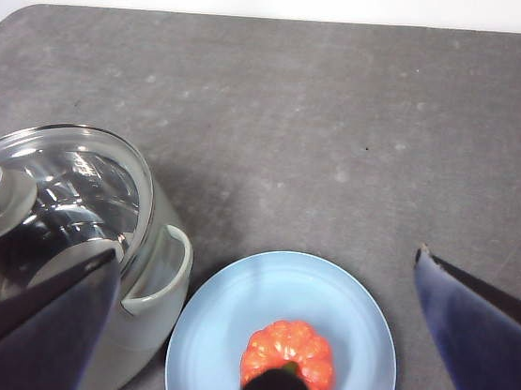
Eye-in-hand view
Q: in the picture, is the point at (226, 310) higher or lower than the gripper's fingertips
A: In the picture, the point at (226, 310) appears lower than the gripper's fingertips.
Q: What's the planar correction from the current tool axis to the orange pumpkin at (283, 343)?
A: The gripper should go 0.5 inches to the right and 6.9 inches down.
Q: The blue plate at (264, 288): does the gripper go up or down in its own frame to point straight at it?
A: For pointing at the blue plate at (264, 288), the required vertical shift in gripper coordinates is down.
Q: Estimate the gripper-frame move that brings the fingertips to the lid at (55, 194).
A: The hand-frame displacement from the fingertips to the lid at (55, 194) is 8.6 inches to the left, 4.0 inches down and 11.4 inches forward.
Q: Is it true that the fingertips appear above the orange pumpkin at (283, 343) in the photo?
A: Yes.
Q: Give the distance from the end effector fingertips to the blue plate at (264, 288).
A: The blue plate at (264, 288) is 12.2 inches away.
